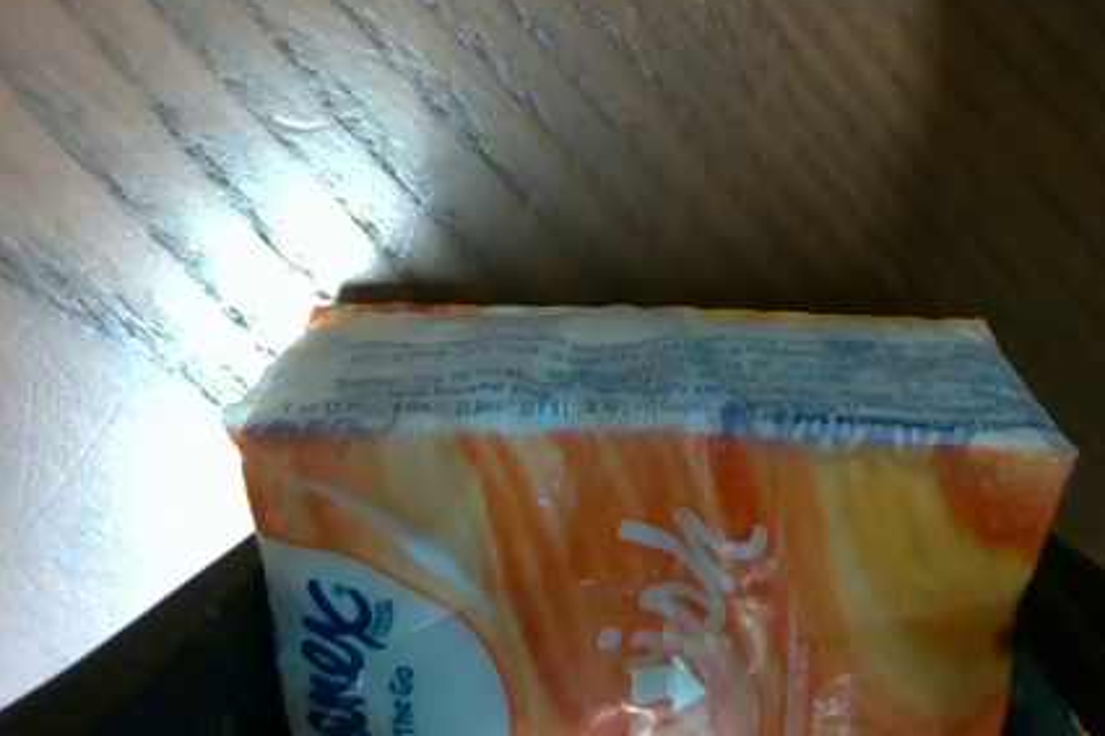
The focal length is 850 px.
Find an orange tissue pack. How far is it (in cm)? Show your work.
Location: (648, 490)
Opposite edges: (256, 517), (1051, 517)
Span in the image = 1051 - 256 = 795 px
Actual span ≈ 6.5 cm
Depth = focal length · actual span / span in the image = 850 · 6.5 / 795 = 6.9 cm
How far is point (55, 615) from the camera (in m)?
0.107
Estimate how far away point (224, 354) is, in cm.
9.7
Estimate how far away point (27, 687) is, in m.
0.110
